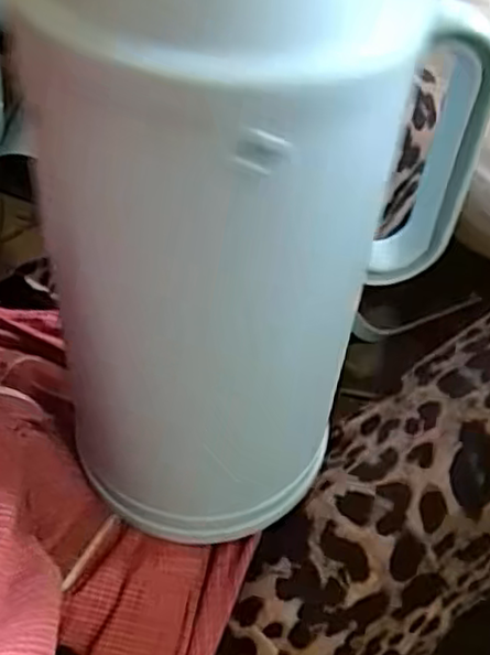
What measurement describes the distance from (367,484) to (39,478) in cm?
19.4

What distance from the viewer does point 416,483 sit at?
45.4cm

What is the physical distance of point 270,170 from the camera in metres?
0.249

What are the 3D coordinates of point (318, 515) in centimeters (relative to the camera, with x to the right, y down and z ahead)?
(4.6, 11.5, 46.6)

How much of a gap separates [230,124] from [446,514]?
0.995ft

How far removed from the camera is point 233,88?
0.224m

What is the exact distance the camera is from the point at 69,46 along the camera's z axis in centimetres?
22.9

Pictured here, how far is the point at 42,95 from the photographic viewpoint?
261mm

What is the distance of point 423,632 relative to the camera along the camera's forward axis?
0.472 m

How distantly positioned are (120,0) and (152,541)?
307 mm

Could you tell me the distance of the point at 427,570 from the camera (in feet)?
1.473

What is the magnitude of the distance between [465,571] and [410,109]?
1.033ft

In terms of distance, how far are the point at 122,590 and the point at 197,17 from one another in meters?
0.304

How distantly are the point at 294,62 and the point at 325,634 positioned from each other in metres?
0.344

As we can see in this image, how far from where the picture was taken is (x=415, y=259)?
1.292 ft

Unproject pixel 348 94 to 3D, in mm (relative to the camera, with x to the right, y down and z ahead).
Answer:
(33, -73, 233)

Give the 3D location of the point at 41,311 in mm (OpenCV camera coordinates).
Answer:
(-143, -12, 538)

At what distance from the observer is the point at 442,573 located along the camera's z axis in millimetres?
450
